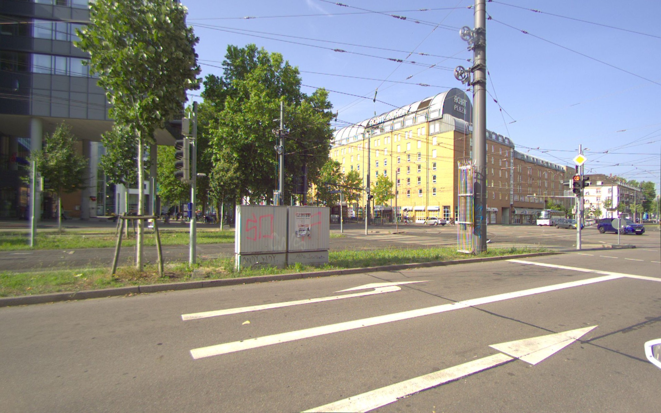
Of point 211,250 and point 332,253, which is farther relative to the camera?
point 211,250

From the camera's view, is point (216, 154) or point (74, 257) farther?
point (216, 154)

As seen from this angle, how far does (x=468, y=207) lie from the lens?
443 inches

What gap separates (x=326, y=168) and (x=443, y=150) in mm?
27769

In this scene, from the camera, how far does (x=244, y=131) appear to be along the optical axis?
33.7 m

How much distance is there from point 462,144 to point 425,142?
793 centimetres

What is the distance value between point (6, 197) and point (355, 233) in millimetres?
34160

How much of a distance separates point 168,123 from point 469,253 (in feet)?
32.3

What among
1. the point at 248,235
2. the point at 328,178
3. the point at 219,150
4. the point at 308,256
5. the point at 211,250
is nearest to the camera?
the point at 248,235

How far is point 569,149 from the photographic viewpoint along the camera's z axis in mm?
15458

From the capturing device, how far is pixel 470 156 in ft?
36.5

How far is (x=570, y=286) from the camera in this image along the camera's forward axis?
265 inches

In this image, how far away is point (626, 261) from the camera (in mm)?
10408

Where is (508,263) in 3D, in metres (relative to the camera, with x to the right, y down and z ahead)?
(4.91, 1.46, 9.51)

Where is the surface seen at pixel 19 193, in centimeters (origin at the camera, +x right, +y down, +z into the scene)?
(-3053, -142, 3296)

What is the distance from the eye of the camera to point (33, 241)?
1405 cm

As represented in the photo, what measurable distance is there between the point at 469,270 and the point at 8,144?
52085 millimetres

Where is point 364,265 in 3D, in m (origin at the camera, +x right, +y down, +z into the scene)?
(0.74, 1.30, 8.12)

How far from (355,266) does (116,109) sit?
5751mm

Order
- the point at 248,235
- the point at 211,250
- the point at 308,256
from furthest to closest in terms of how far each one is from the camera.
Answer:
the point at 211,250
the point at 308,256
the point at 248,235

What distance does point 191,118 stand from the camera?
9.43 meters

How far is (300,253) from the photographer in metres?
8.41

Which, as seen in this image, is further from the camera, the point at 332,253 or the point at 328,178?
the point at 328,178
